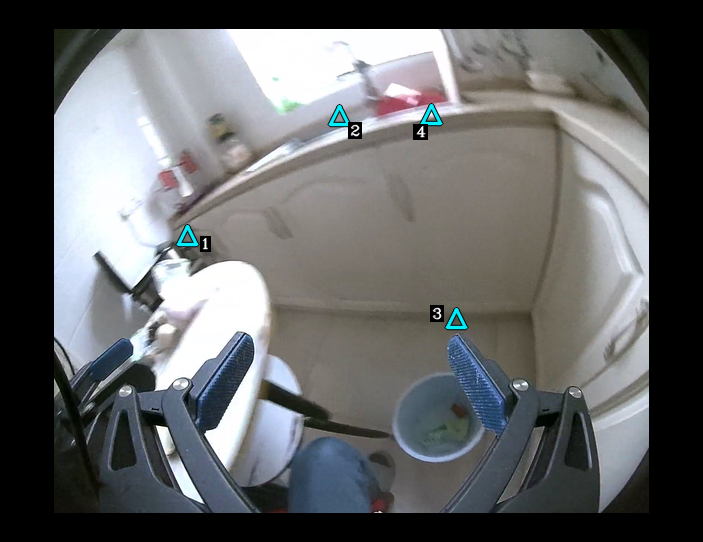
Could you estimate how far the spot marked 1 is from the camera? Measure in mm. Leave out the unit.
1118
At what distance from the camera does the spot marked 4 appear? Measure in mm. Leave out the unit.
419
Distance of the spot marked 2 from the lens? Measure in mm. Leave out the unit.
974
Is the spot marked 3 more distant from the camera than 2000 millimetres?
No
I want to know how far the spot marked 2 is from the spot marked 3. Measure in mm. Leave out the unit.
1116
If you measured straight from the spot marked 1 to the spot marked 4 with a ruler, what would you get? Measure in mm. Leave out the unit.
1367
